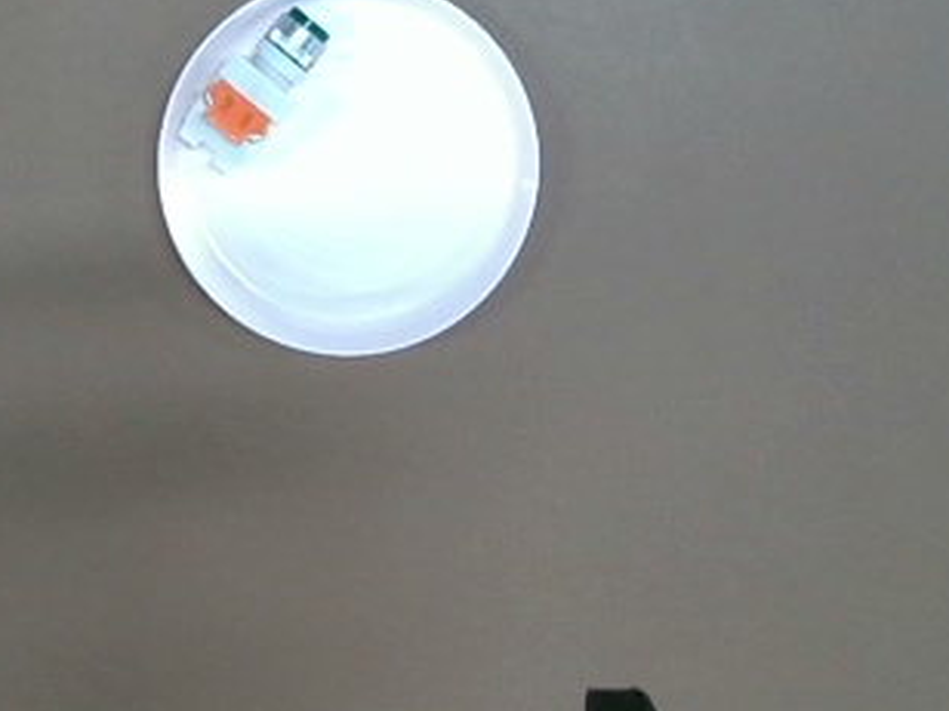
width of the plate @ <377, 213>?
184 mm
